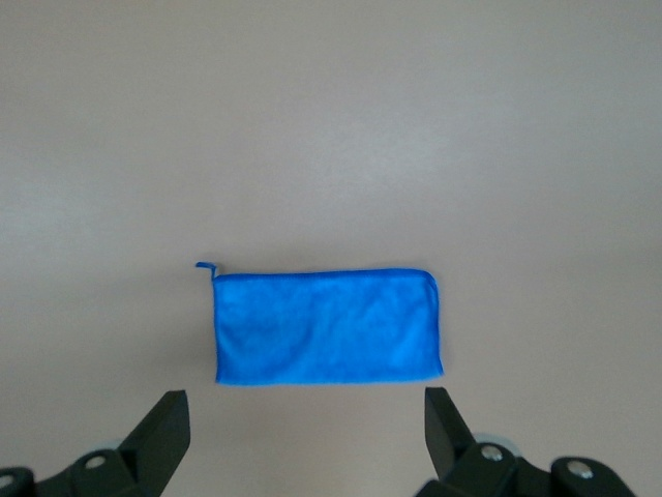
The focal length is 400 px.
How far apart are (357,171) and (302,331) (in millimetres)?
216

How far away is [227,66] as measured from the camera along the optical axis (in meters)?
0.474

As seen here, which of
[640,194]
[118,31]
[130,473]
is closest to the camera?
[130,473]

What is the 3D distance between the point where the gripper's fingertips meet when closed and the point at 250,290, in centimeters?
35.8

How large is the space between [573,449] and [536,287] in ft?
0.780

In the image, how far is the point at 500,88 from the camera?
48.1 cm

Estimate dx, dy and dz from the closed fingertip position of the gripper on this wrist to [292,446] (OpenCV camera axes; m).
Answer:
(-0.045, 0.207, 0.376)

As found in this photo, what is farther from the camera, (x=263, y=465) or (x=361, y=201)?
(x=263, y=465)

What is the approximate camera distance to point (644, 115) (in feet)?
1.601

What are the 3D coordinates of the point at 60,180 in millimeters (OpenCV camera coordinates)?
(-335, -85, 486)

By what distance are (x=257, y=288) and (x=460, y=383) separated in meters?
0.297

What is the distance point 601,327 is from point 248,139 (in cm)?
51.6

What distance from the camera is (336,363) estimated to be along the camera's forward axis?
52.5 centimetres

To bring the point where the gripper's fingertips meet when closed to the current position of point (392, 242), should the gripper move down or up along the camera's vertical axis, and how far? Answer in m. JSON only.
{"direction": "up", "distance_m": 0.069}

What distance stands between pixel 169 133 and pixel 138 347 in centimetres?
27.5

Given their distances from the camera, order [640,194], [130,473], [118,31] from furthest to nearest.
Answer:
1. [640,194]
2. [118,31]
3. [130,473]

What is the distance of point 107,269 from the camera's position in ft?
1.647

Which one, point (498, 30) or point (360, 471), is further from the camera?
point (360, 471)

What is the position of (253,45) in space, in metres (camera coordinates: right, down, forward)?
(-0.095, -0.243, 0.471)

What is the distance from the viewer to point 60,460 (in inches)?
20.85

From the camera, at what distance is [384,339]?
52.1 cm

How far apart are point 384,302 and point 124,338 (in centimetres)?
33.8

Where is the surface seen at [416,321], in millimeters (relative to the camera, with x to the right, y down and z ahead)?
(107, 92, 517)

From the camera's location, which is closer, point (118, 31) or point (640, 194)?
point (118, 31)

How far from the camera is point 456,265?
0.510 metres

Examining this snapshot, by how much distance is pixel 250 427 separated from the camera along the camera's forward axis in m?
0.535

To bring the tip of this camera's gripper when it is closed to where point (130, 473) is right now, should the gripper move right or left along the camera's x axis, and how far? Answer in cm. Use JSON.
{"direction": "left", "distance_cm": 4.5}
